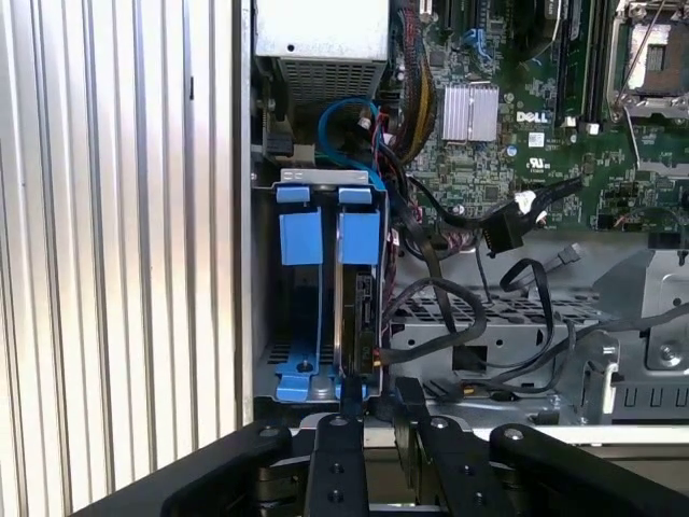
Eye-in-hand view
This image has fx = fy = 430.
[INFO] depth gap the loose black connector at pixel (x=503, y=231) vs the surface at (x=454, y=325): 73 mm
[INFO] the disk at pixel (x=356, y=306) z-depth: 228 mm
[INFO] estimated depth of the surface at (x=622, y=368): 295 mm
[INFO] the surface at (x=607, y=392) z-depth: 233 mm
